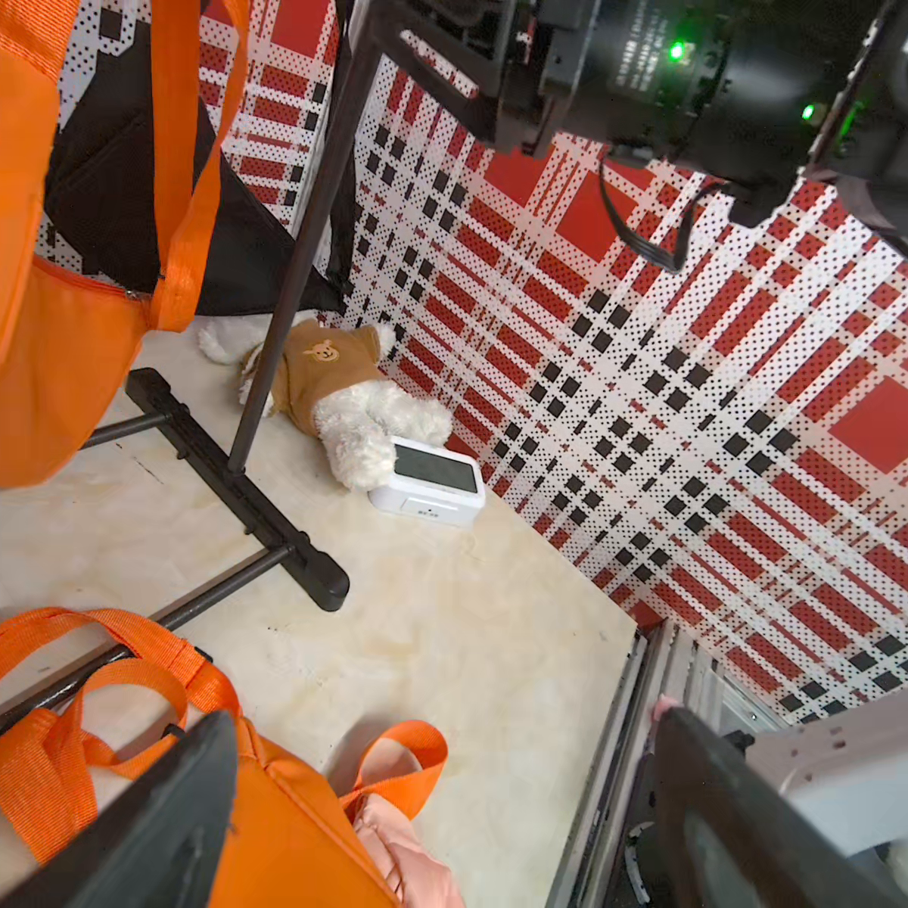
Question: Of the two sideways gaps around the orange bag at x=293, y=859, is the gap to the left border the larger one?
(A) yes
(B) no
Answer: (B)

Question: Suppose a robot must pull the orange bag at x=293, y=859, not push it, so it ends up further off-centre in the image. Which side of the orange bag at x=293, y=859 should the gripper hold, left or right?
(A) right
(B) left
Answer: (B)

